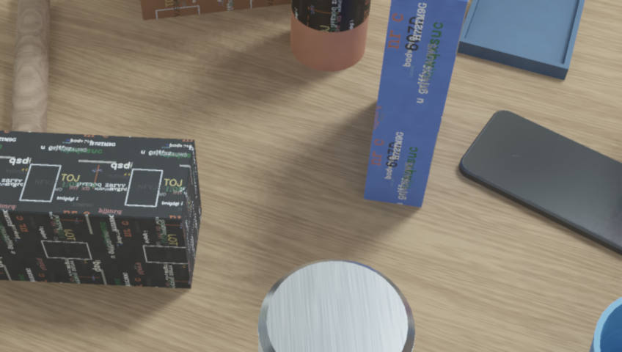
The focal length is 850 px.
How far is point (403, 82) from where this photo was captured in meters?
0.494

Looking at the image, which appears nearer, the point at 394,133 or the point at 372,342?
the point at 372,342

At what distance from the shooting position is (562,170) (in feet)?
1.956

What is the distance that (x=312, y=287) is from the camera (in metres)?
0.409

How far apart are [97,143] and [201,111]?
132 mm

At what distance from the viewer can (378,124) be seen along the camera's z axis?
524 mm

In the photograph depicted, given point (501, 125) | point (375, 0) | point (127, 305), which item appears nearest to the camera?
point (127, 305)

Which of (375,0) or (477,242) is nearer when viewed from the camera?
(477,242)

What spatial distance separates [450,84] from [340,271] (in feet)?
0.934

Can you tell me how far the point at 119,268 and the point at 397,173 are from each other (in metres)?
0.186

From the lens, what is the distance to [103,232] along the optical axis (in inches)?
19.25

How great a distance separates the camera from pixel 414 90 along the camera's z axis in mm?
498

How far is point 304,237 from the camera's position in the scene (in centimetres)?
56.2

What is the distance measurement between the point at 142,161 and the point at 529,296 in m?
0.255

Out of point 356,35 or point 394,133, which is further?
point 356,35

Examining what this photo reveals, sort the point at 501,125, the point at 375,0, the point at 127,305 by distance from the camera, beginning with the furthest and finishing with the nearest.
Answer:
the point at 375,0 > the point at 501,125 > the point at 127,305

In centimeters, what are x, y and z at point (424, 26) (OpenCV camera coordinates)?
(6.1, -8.1, 46.0)

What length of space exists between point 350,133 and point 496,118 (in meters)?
0.108

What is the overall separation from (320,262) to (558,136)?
0.896ft

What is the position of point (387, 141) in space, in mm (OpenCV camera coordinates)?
(48, -21, 535)

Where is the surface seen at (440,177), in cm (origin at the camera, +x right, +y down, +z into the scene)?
(9.1, 0.1, 59.9)

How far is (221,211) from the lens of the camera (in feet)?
1.880

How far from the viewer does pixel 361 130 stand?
2.047 feet
